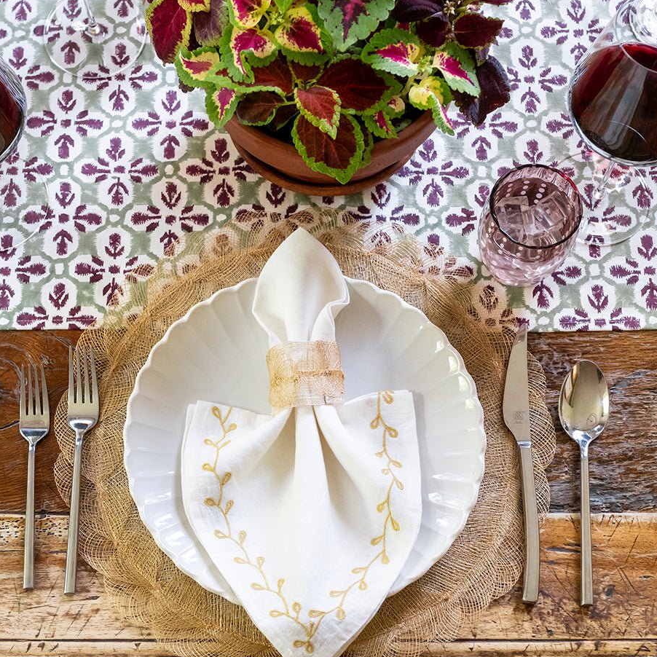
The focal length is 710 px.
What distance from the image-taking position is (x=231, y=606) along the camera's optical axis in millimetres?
718

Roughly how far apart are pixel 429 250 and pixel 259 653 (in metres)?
0.48

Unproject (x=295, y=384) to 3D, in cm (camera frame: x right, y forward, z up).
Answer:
(-3, 71, -6)

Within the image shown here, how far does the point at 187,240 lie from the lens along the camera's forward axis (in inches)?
33.7

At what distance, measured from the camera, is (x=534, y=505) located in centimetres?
75

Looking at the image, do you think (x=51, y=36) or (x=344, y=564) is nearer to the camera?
(x=344, y=564)

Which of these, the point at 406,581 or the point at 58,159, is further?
the point at 58,159

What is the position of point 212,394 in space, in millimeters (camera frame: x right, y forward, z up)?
(-127, 777, -72)

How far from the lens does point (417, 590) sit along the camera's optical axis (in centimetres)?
73

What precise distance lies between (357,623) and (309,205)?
477mm

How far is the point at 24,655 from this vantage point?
708 mm

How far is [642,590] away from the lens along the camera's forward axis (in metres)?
0.74

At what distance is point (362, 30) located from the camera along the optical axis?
58 centimetres

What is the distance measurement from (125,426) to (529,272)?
0.48 meters

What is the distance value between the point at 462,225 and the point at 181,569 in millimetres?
506

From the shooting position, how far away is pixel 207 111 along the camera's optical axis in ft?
2.12

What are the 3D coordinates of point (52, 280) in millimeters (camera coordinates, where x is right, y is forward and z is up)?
(-330, 846, 58)

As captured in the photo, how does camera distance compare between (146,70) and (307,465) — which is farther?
(146,70)

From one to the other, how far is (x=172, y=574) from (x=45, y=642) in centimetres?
14

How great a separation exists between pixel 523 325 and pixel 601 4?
469 mm

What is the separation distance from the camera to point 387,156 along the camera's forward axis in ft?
2.40
